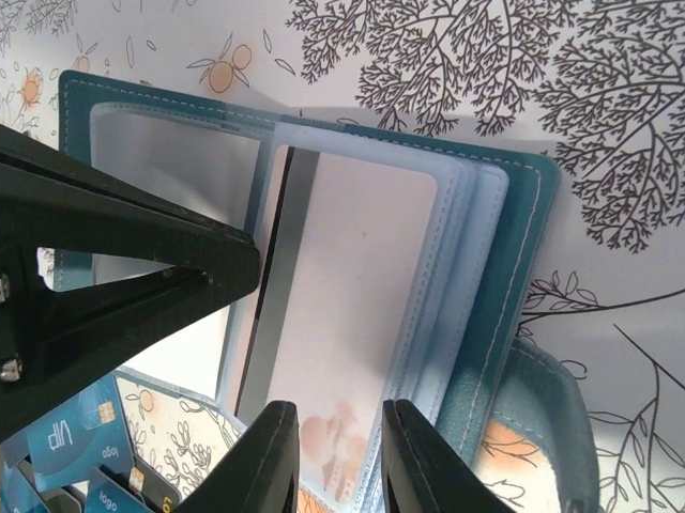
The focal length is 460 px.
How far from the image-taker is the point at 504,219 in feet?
0.343

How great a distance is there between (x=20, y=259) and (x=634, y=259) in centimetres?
14.0

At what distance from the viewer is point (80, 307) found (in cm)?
12.8

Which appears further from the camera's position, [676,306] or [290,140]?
[290,140]

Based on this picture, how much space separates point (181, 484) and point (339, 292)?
116 mm

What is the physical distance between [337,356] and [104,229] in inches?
2.53

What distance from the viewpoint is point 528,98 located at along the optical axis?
10.6 cm

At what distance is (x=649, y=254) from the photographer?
0.095 meters

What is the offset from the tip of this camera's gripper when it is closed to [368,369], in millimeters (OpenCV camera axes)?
(6, -6, 20)

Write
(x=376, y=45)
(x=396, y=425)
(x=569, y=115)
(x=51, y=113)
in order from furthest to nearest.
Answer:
(x=51, y=113)
(x=376, y=45)
(x=569, y=115)
(x=396, y=425)

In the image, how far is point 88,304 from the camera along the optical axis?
0.422 ft

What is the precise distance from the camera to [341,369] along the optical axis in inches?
4.71

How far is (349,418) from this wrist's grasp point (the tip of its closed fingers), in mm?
25

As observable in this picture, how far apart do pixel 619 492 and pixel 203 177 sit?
13.5 centimetres

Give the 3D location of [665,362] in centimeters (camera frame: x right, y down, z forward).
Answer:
(6.6, 2.2, 9.4)

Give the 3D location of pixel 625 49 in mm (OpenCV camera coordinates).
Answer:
(59, -43, 96)

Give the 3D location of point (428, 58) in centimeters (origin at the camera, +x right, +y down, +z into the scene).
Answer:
(2.2, -5.1, 11.8)

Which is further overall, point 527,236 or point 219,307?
point 219,307

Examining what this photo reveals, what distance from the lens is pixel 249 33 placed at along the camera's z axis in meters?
0.150

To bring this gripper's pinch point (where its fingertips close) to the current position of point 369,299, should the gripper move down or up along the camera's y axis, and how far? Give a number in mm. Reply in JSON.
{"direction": "up", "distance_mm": 24}

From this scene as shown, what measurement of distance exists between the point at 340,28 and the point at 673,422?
12.7 cm

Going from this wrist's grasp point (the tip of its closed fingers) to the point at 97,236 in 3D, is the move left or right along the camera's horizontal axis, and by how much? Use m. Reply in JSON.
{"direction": "left", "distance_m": 0.056}

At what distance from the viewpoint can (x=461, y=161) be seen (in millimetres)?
103

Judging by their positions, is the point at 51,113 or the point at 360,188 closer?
the point at 360,188

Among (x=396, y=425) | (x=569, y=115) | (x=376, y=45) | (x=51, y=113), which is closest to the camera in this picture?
(x=396, y=425)

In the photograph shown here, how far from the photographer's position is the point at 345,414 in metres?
0.119

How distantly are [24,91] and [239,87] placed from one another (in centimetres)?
15.3
